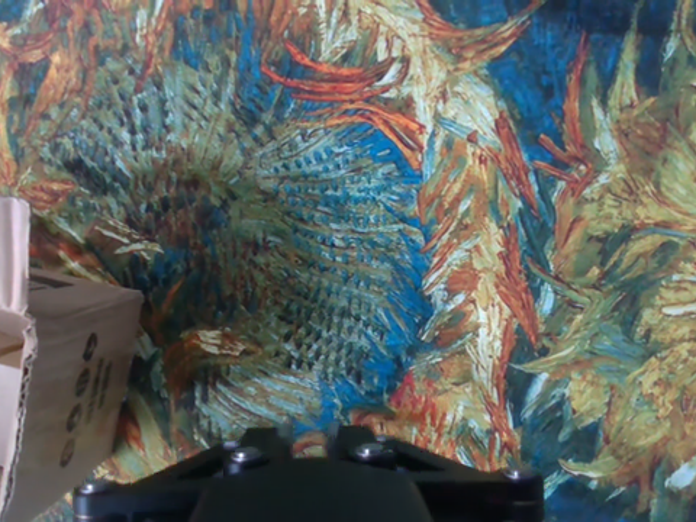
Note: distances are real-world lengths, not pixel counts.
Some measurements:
Q: How far are point <682, 222> and point <514, 271> from each other?
A: roughly 0.106 metres
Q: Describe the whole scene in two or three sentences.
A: A surface printed with a painterly image of sunflower heads in blue, yellow, green and orange brushstrokes fills most of the view. An open cardboard box with dark printed markings sits at the left edge. Part of a black gripper with shiny metal screws is visible at the bottom.
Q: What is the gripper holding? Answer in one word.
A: Nothing
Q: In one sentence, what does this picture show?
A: It shows a black gripper over a colorful sunflower-painting print, with a cardboard box at the left.
Q: Estimate the camera's range to point <514, 271>.
A: roughly 0.420 metres
Q: What distance separates the box at <54, 384> from the camera?
A: roughly 0.309 metres
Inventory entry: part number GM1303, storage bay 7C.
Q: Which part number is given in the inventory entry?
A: The part number is GM1303.
Q: in the picture how much farther away point <682, 222> is than point <74, 305>
A: roughly 0.081 metres
